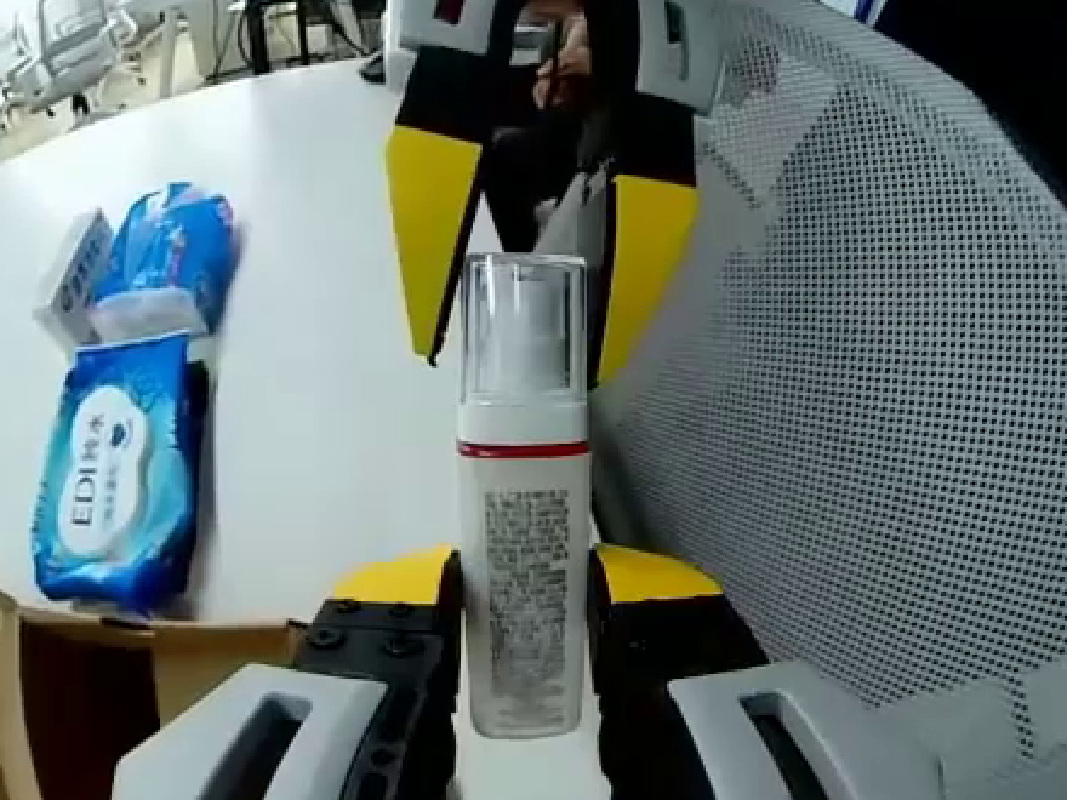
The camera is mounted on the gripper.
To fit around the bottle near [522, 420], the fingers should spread 1.0 inches.
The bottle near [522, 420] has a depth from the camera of 4.0 inches.
